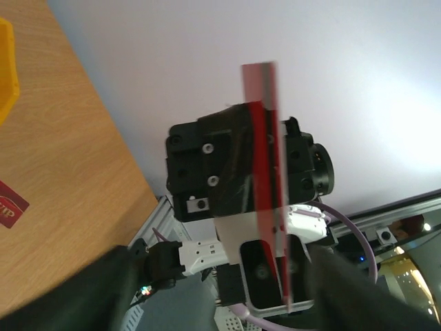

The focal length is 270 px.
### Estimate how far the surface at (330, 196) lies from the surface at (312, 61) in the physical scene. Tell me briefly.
roughly 37.9 centimetres

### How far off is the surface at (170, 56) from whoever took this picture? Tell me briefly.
The surface at (170, 56) sits about 70.3 centimetres away.

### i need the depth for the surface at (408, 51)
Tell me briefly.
Approximately 63.4 centimetres.

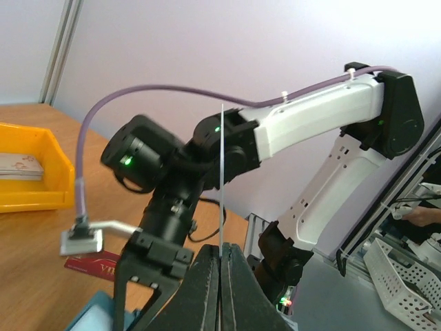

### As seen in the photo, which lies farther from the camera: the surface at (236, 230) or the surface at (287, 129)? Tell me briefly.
The surface at (236, 230), I'd say.

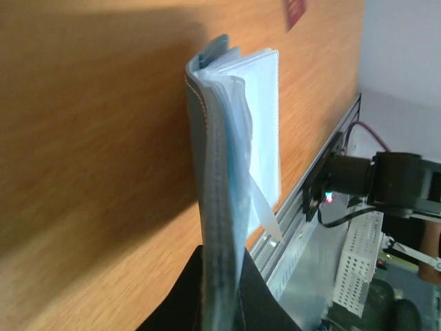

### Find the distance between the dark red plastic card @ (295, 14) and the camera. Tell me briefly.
26.1 centimetres or so.

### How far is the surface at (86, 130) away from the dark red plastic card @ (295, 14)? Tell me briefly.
It's about 23.9 centimetres.

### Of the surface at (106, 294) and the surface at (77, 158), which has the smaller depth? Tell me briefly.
The surface at (77, 158) is closer.

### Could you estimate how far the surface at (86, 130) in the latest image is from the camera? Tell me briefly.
10.9 centimetres, roughly.

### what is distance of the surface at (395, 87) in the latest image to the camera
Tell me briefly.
That's 59.7 centimetres.

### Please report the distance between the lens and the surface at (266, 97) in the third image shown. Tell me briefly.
Depth: 14.0 centimetres.

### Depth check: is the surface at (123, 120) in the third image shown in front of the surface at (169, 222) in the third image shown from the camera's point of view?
yes

